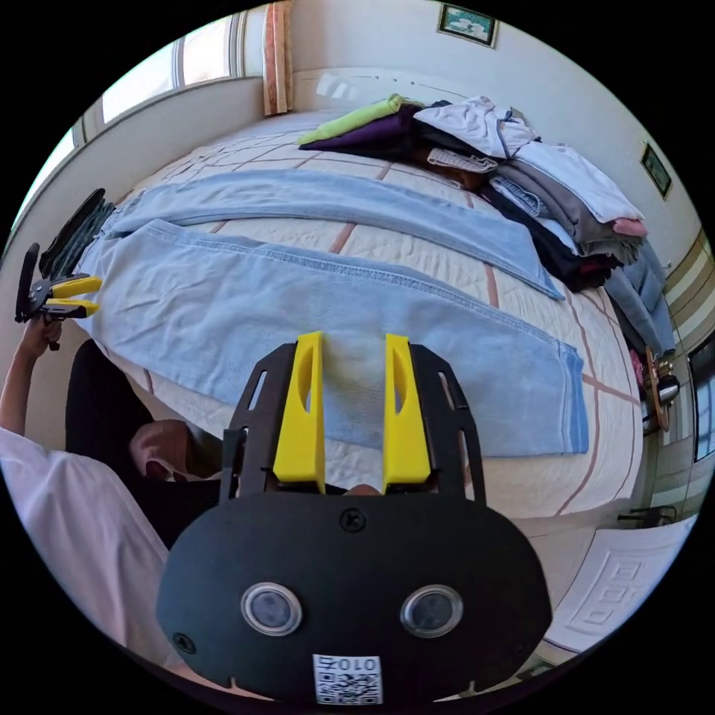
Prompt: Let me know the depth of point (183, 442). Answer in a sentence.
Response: It's roughly 39.7 centimeters from the lens.

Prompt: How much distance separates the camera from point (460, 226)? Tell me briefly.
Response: About 23.6 centimeters.

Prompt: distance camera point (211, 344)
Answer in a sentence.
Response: It's 15.3 centimeters away.

